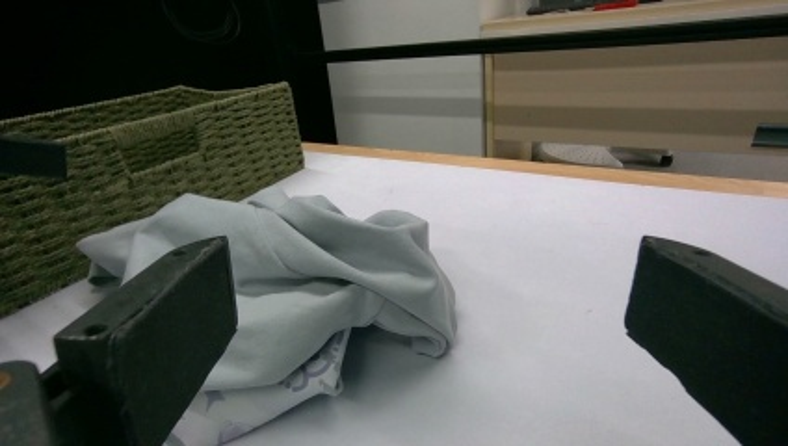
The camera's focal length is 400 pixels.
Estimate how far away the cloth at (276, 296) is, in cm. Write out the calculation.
Real size ~ 10.8 cm
Endpoints: (239, 203), (315, 393)
Size in the image = sqrt((315 - 239)**2 + (393 - 203)**2) = 205 px
Distance from the camera = focal length * real size / size in the image = 400 * 10.8 / 205 = 21.1 cm
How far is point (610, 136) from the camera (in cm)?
137.6
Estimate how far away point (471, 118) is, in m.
1.58
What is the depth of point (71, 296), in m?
0.34
